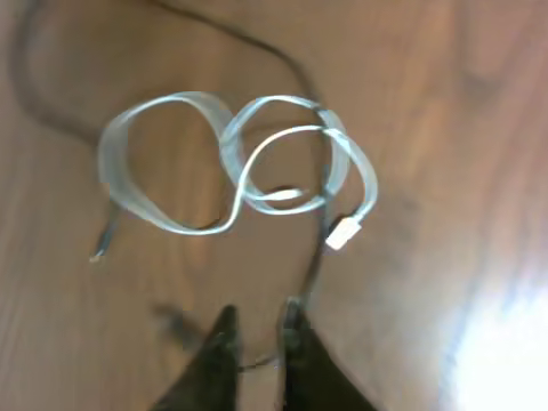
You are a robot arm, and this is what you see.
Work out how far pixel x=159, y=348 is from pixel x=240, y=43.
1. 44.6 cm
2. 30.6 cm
2.
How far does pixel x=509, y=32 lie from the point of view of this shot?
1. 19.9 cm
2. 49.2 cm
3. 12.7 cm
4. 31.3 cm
4.
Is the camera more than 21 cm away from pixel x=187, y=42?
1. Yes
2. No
1.
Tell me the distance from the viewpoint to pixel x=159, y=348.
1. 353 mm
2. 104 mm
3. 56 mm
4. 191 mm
1.
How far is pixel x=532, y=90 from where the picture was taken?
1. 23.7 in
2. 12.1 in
2.
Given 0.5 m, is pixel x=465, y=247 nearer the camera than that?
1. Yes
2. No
1.
